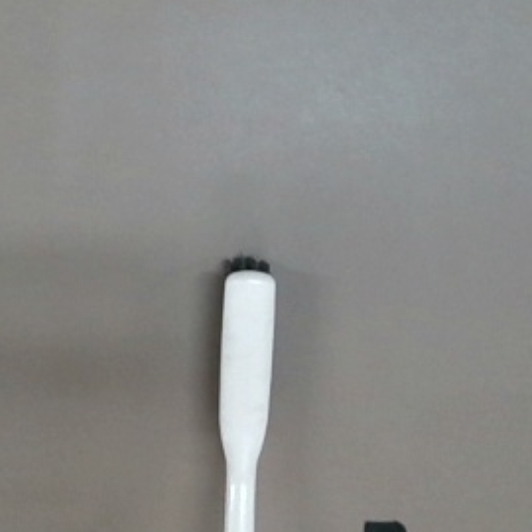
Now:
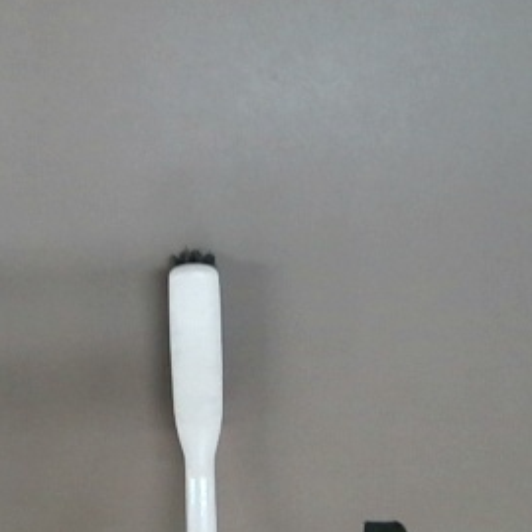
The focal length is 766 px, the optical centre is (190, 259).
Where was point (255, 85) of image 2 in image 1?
[321, 96]
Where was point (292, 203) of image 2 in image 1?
[350, 216]
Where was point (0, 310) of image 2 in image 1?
[51, 305]
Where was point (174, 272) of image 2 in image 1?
[230, 278]
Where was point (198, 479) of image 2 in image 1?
[238, 486]
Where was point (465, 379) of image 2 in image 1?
[510, 401]
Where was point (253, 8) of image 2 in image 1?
[324, 20]
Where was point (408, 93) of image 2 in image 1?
[474, 113]
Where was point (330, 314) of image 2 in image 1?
[379, 328]
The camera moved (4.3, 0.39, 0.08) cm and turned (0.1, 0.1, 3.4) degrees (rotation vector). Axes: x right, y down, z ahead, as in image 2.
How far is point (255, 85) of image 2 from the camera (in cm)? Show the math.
In image 1: (321, 96)
Lens distortion: small
Without the rotation = (321, 96) rotated by (-0.1, -0.1, -3.4) degrees = (310, 90)
Shift in x = 310 − 255 = 55 px
Pixels from centre = 310 − 190 = 120 px
Depth = (focal length × move right − pixels from centre × move ahead) / shift = (766 × 4.3 − 120 × 0.08) / 55 = (3293.8 − 9.6) / 55 = 3284.2 / 55 = 59.7 cm
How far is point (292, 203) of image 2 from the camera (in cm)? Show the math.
In image 1: (350, 216)
Lens distortion: small
Without the rotation = (350, 216) rotated by (-0.1, -0.1, -3.4) degrees = (346, 208)
Shift in x = 346 − 292 = 54 px
Pixels from centre = 346 − 190 = 156 px
Depth = (focal length × move right − pixels from centre × move ahead) / shift = (766 × 4.3 − 156 × 0.08) / 54 = (3293.8 − 12.48) / 54 = 3281.32 / 54 = 60.8 cm
